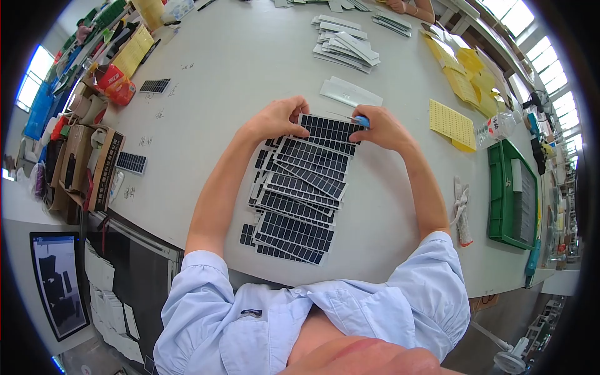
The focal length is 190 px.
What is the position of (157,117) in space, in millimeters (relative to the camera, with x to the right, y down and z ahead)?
(-355, -192, 370)

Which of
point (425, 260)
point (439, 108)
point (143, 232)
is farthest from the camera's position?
point (439, 108)

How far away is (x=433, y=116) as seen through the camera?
0.397m

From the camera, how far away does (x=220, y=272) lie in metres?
0.238

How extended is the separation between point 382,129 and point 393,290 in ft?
0.834

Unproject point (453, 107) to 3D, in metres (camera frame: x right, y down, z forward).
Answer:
(0.487, -0.266, 0.403)

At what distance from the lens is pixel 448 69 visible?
0.401 m

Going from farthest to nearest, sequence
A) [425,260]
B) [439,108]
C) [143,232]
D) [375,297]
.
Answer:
1. [439,108]
2. [143,232]
3. [425,260]
4. [375,297]

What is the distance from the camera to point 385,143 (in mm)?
312

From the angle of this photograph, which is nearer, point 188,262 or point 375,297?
point 375,297

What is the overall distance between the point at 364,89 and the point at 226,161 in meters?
0.353

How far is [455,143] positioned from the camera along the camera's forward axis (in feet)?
1.250

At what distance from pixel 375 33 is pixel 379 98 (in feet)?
0.891

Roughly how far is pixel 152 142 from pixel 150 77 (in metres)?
0.239

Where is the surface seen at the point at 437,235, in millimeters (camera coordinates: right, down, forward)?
(254, 77, 272)

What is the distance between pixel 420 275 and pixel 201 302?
0.279 m

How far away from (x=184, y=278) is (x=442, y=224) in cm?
44.6

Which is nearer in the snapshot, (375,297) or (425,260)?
(375,297)

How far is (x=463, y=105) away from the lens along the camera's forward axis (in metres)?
0.409

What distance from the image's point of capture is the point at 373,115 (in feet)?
1.001

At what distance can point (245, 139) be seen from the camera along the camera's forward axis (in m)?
0.284

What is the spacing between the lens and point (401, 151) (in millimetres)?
294
